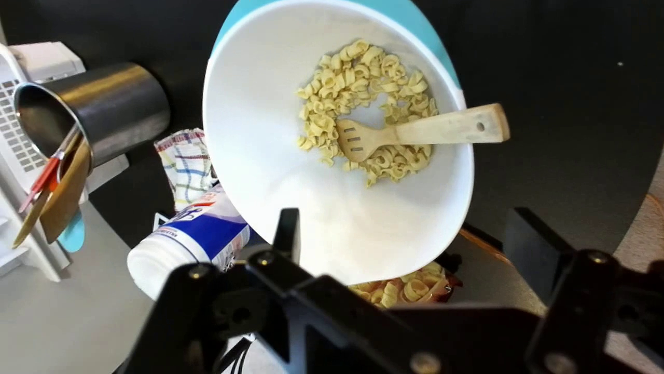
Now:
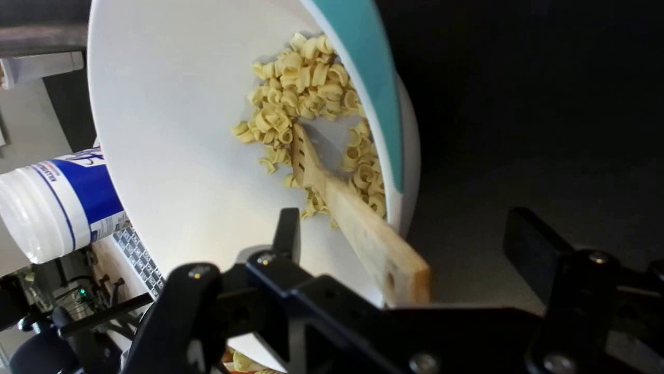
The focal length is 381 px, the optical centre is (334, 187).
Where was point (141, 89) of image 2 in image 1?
[235, 131]
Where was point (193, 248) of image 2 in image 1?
[304, 234]
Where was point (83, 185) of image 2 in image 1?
[196, 232]
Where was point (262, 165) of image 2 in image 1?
[323, 162]
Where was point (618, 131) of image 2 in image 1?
[555, 28]
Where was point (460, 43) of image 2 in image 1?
[435, 18]
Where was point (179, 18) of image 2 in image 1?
[252, 72]
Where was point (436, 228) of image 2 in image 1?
hidden
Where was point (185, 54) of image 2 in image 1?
[256, 97]
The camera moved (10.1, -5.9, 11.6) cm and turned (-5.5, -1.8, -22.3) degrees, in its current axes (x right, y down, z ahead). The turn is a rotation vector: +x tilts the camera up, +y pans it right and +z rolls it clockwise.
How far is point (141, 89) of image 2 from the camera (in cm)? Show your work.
In image 1: (235, 131)
Lens distortion: small
Corrected for the turn = (235, 131) rotated by (5.5, 1.8, 22.3) degrees = (281, 62)
Disparity in x = 281 - 141 = 140 px
Pixels from centre = 281 - 334 = -53 px
Depth = (focal length * move right - pixels from centre * move ahead) / disparity = (381 * 10.1 - (-53) * 11.6) / 140 = (3848.1 - (-614.8)) / 140 = 4462.9 / 140 = 31.9 cm
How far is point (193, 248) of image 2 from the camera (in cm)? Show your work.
In image 1: (304, 234)
Lens distortion: small
Corrected for the turn = (304, 234) rotated by (5.5, 1.8, 22.3) degrees = (307, 186)
Disparity in x = 307 - 193 = 114 px
Pixels from centre = 307 - 334 = -27 px
Depth = (focal length * move right - pixels from centre * move ahead) / disparity = (381 * 10.1 - (-27) * 11.6) / 114 = (3848.1 - (-313.2)) / 114 = 4161.3 / 114 = 36.5 cm
